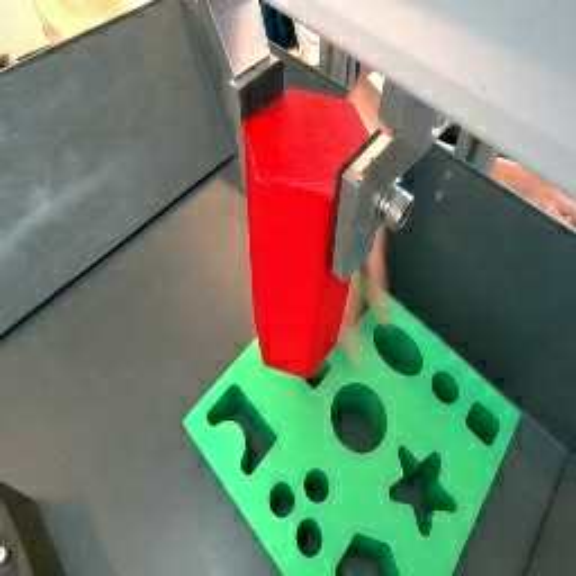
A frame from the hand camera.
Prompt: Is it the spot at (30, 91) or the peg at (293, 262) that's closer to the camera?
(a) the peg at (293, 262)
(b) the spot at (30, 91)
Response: (a) the peg at (293, 262)

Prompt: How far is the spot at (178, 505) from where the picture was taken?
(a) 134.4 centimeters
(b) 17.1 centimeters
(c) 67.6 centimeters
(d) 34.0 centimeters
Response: (d) 34.0 centimeters

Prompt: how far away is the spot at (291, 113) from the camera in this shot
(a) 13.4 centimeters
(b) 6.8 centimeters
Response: (a) 13.4 centimeters

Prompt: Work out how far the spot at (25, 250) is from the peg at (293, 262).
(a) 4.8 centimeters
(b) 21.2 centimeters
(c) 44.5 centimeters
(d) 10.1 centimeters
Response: (c) 44.5 centimeters

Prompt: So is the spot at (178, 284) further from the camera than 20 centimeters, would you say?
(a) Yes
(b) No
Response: (a) Yes

